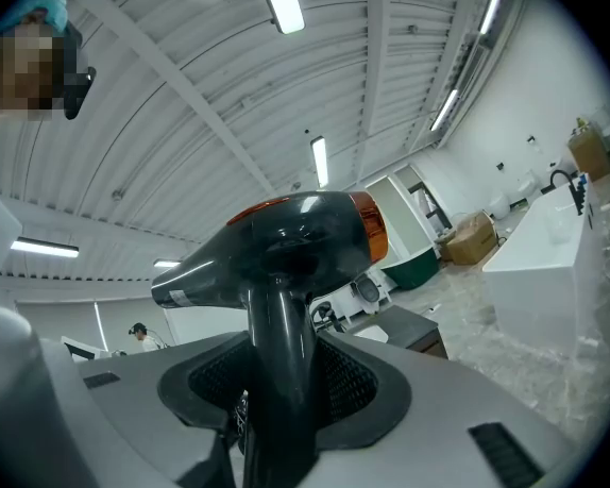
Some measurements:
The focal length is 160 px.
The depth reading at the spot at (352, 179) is 12.2 feet.
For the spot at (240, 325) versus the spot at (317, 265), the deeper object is the spot at (240, 325).
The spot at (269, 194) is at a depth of 8.4 feet.
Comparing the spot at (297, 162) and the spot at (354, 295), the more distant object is the spot at (354, 295).
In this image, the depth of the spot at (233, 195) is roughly 7.5 feet.
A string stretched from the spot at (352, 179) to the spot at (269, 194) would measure 7.2 feet.
